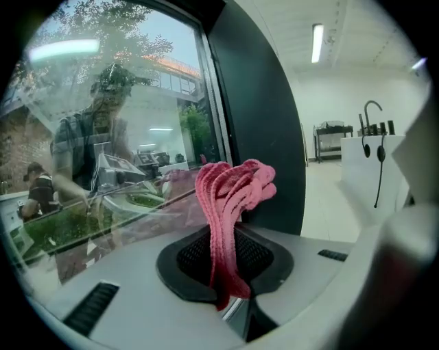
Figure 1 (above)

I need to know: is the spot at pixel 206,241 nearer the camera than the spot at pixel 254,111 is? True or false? true
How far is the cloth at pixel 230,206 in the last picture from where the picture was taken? around 9.4 cm
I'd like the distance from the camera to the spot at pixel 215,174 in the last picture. around 10.4 cm
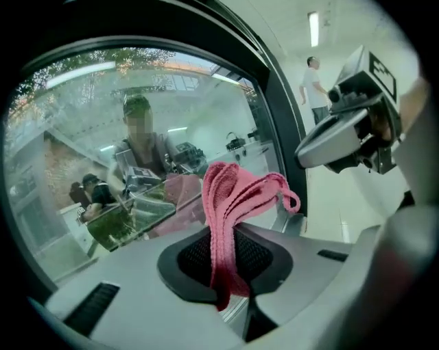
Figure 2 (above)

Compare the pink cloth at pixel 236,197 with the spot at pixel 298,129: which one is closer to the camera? the pink cloth at pixel 236,197
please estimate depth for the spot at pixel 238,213 around 9.3 cm
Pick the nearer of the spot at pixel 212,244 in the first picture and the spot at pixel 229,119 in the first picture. the spot at pixel 212,244 in the first picture
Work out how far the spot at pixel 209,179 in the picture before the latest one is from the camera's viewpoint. around 10.3 cm
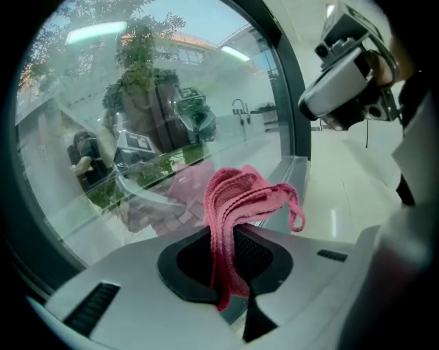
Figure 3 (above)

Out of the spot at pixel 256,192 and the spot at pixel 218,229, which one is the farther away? the spot at pixel 256,192
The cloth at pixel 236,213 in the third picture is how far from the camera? around 9.2 cm
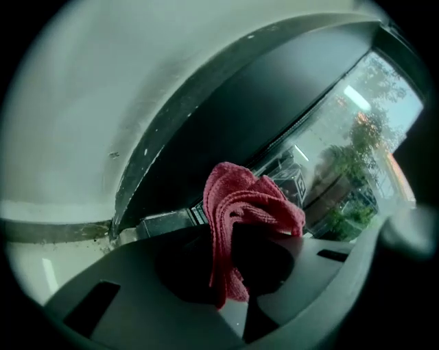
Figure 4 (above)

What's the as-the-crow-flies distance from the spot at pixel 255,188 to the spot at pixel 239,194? around 2.2 cm
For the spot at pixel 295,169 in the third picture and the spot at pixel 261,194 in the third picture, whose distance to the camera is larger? the spot at pixel 295,169 in the third picture
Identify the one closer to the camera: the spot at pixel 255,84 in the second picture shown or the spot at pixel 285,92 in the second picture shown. the spot at pixel 285,92 in the second picture shown
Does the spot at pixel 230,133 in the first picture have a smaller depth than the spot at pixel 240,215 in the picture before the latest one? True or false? false
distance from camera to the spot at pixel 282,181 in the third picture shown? around 38.3 cm
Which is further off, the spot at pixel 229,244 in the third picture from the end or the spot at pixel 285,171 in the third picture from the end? the spot at pixel 285,171 in the third picture from the end
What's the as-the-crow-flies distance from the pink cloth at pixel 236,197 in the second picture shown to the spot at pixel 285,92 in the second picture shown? around 49.6 cm
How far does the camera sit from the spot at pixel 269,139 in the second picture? around 45.5 cm
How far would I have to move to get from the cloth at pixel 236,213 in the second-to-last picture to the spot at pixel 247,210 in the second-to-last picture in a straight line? around 1.1 cm
